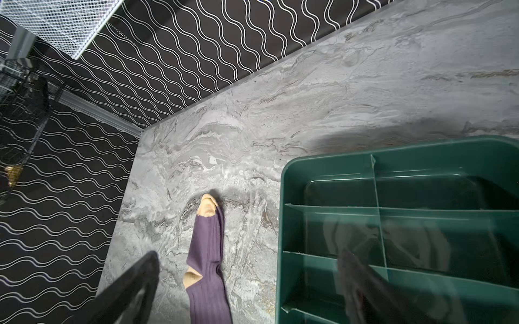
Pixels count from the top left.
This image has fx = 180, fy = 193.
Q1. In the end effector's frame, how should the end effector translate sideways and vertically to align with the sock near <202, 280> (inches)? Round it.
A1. Left by 4 in, down by 12 in

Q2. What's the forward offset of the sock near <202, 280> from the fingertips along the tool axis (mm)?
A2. Around 177 mm

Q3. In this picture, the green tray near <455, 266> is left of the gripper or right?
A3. Right

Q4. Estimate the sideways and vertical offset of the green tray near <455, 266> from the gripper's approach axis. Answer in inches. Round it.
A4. Right by 9 in, down by 4 in

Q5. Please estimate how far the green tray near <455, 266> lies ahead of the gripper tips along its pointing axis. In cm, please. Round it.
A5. Around 7 cm

